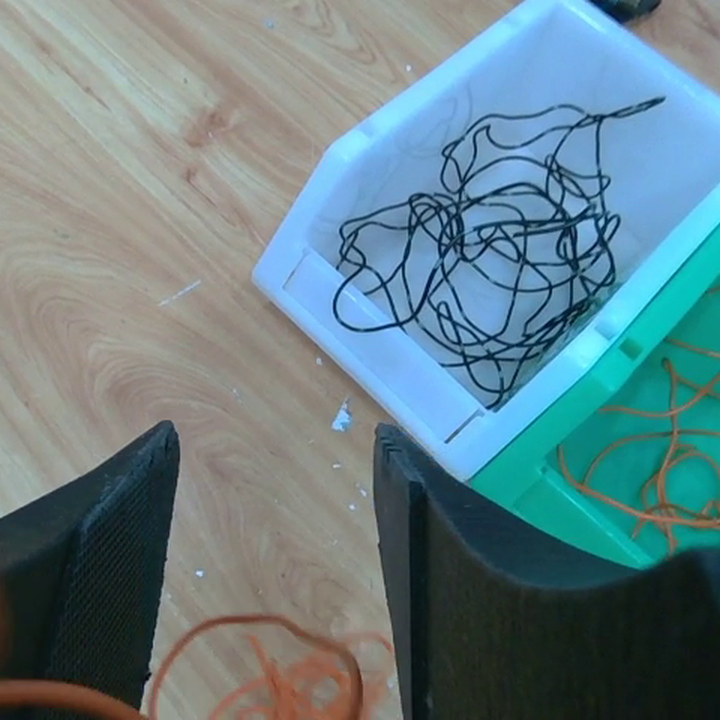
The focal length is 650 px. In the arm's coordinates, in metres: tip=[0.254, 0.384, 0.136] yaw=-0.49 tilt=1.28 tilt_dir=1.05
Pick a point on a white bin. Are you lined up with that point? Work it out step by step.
White bin: at (686, 153)
Spot straight below the gripper: (264, 527)
Error right in the image ~ 0.173 m
Error up in the image ~ 0.145 m
Image right, in the arm's axes = (cos(yaw), sin(yaw)) = (cos(-0.49), sin(-0.49)) = (0.882, -0.471)
Image up, in the arm's axes = (-sin(yaw), cos(yaw)) = (0.471, 0.882)
Move = error right * image right + error up * image up = 0.173 * (0.882, -0.471) + 0.145 * (0.471, 0.882) = (0.221, 0.046) m
Target = tip + move = (0.254, 0.384) + (0.221, 0.046) = (0.475, 0.430) m
Distance to move = sqrt(0.221**2 + 0.046**2) = 0.226 m
Lined up (within 0.02 m)? 0.226 >= 0.02, so no
